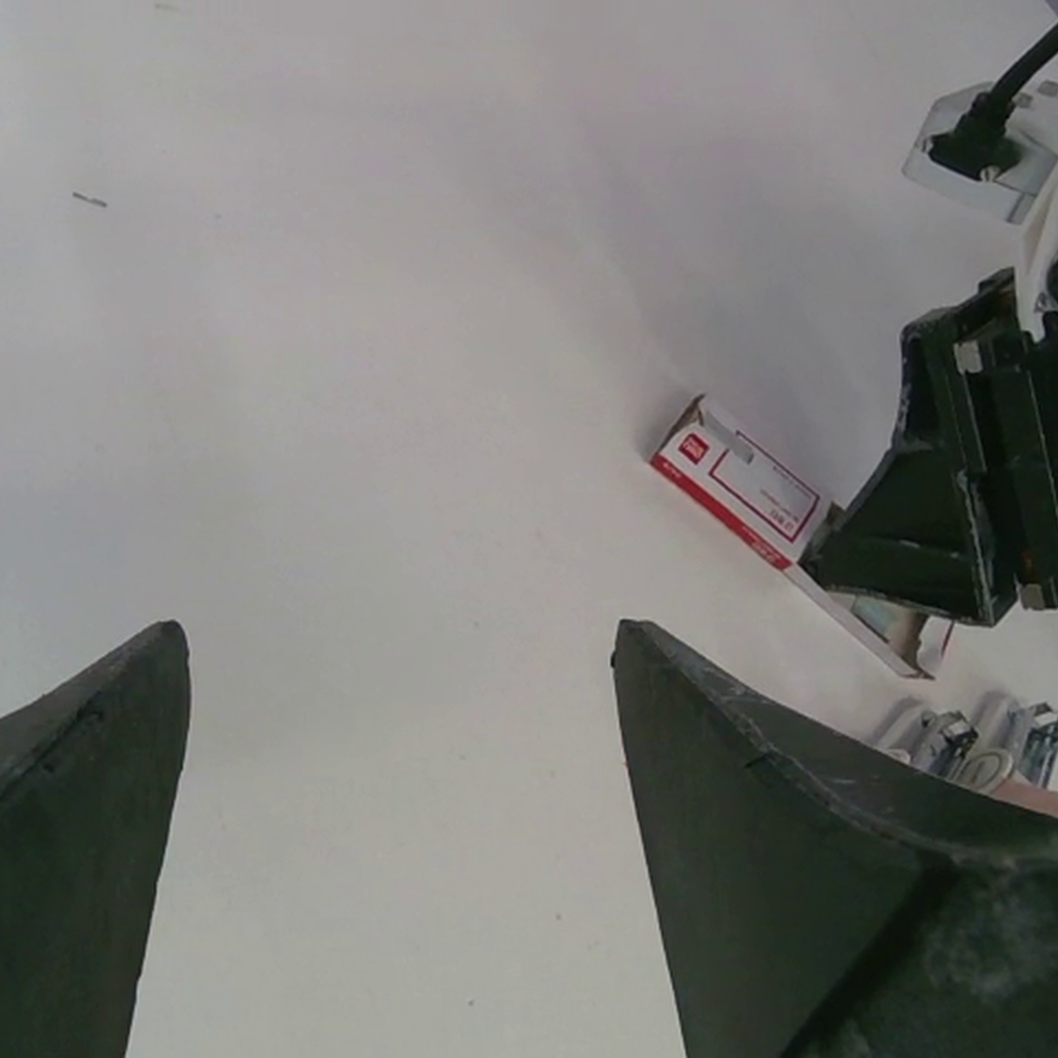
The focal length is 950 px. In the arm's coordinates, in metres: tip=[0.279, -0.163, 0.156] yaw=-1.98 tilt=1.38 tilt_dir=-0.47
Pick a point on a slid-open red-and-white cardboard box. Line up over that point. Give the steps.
Slid-open red-and-white cardboard box: pixel (735, 479)
Going straight down, the gripper lands at: (250, 825)
Gap right in the picture: about 0.175 m
Gap up in the picture: about 0.136 m
Picture right, in the arm's axes = (cos(yaw), sin(yaw)) = (cos(-1.98), sin(-1.98)) = (-0.398, -0.917)
Picture up, in the arm's axes = (-sin(yaw), cos(yaw)) = (0.917, -0.398)
Move = gap right * picture right + gap up * picture up = 0.175 * (-0.398, -0.917) + 0.136 * (0.917, -0.398) = (0.055, -0.215) m
New position = tip + move = (0.279, -0.163) + (0.055, -0.215) = (0.334, -0.378) m
Length of the move = sqrt(0.055^2 + (-0.215)^2) = 0.222 m
Lined up already (within 0.02 m)? 0.222 >= 0.02, so no
